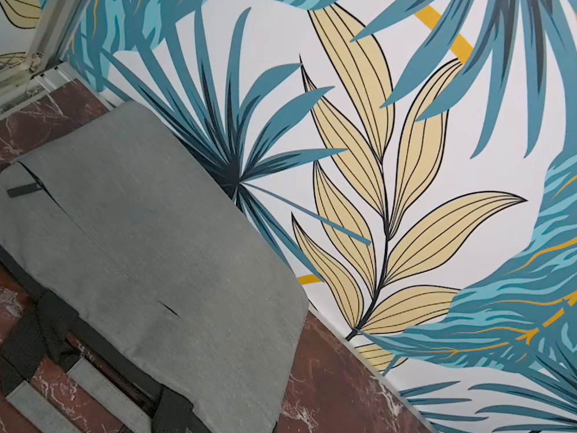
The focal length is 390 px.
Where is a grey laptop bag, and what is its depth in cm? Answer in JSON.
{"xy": [165, 313], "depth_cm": 42.5}
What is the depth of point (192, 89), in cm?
54.6
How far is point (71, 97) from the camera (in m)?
0.525
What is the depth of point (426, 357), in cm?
71.2
